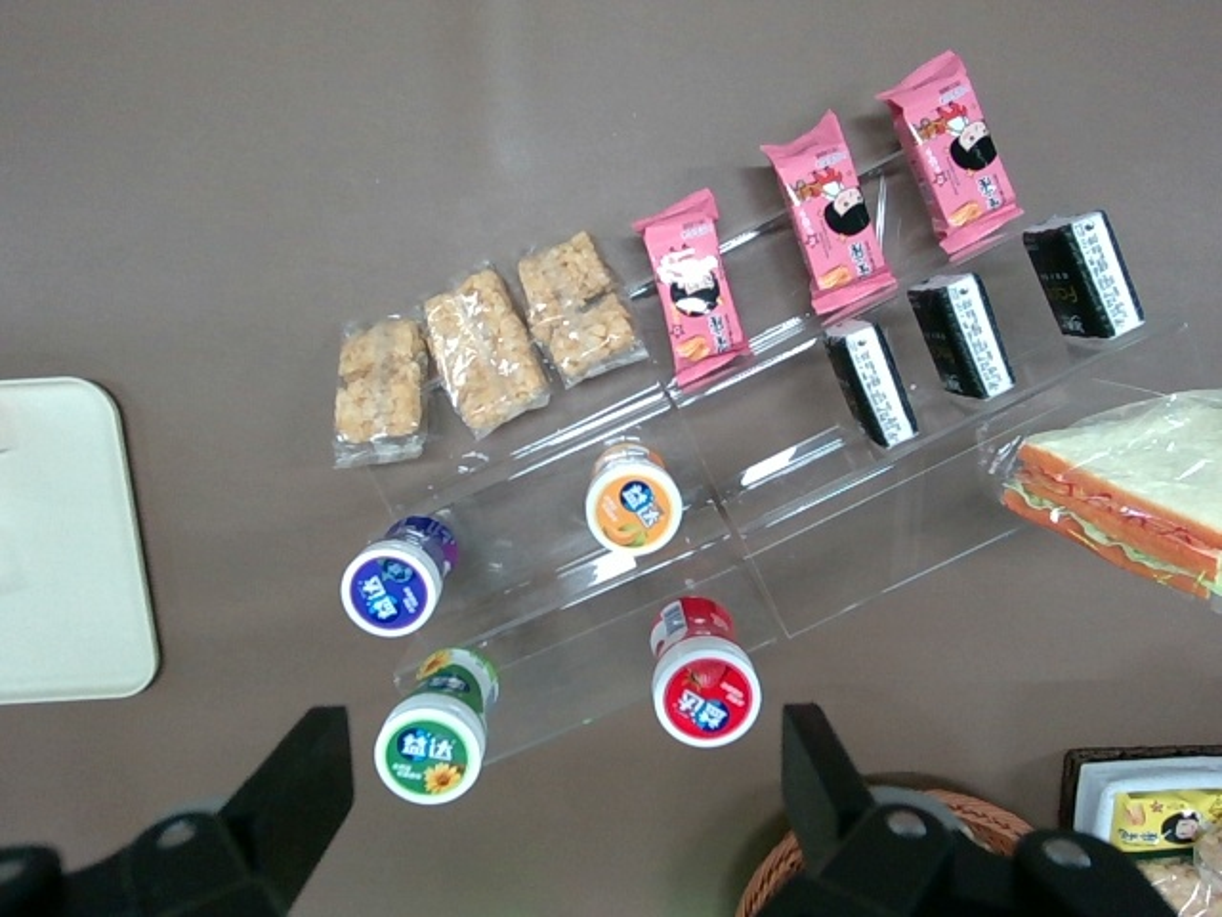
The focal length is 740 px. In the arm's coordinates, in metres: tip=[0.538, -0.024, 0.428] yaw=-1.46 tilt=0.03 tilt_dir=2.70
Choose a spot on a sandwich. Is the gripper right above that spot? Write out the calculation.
Sandwich: pixel (1127, 482)
Where the gripper would land: (611, 482)
Error right in the image ≈ 0.263 m
Error up in the image ≈ 0.003 m
Image right, in the arm's axes = (cos(yaw), sin(yaw)) = (cos(-1.46), sin(-1.46)) = (0.111, -0.994)
Image up, in the arm's axes = (-sin(yaw), cos(yaw)) = (0.994, 0.111)
Move = error right × image right + error up × image up = 0.263 × (0.111, -0.994) + 0.003 × (0.994, 0.111) = (0.032, -0.261) m
Goal = tip + move = (0.538, -0.024) + (0.032, -0.261) = (0.570, -0.285) m
Distance to move = √(0.032² + (-0.261)²) = 0.263 m
Lined up (within 0.02 m)? 0.263 ≥ 0.02, so no
